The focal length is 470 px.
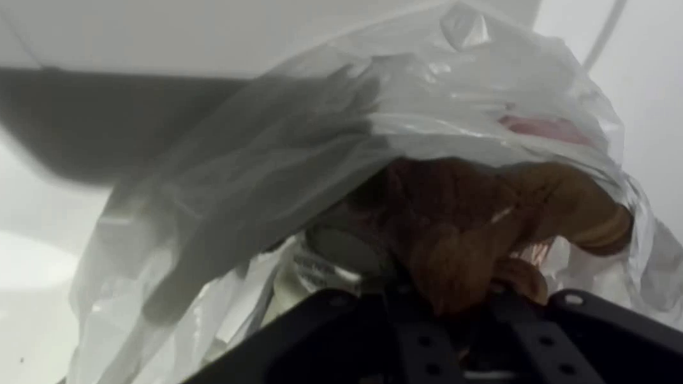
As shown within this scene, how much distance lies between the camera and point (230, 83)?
0.174m

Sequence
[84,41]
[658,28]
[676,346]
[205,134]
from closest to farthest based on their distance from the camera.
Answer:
[676,346] → [84,41] → [205,134] → [658,28]

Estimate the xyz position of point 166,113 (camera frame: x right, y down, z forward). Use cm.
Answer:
(-6.3, -2.8, 17.0)

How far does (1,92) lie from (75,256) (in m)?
0.067

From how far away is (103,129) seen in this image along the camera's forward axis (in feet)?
0.540

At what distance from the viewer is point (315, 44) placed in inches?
7.02

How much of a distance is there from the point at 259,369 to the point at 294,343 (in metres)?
0.010

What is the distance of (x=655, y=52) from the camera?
0.816ft

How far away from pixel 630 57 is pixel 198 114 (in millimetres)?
216

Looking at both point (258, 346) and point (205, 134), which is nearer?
point (258, 346)

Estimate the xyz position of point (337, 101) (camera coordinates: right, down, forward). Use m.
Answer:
(-0.002, -0.032, 0.169)

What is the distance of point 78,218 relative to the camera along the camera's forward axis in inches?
6.94

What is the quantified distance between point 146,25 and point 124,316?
100 mm

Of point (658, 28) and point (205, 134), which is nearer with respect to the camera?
point (205, 134)

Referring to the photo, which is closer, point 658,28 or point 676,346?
point 676,346

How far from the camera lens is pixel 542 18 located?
8.31 inches

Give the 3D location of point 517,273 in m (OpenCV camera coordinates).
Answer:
(0.047, 0.022, 0.124)

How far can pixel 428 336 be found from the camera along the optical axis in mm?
99

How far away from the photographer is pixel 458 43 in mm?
188

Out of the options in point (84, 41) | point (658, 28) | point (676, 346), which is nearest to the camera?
point (676, 346)

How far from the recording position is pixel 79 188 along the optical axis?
0.171 metres

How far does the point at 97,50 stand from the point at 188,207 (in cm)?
5.8

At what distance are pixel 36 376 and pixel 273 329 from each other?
0.157 meters
